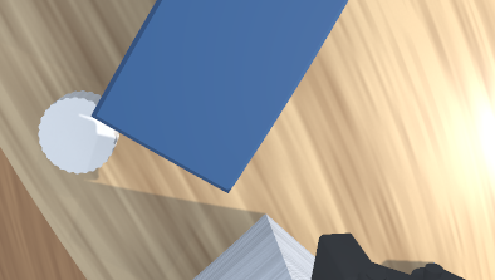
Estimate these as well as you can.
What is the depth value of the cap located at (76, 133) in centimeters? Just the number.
13.7
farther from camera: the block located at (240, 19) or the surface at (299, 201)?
surface at (299, 201)
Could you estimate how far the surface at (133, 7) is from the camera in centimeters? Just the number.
14.0
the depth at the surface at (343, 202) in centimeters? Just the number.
17.0
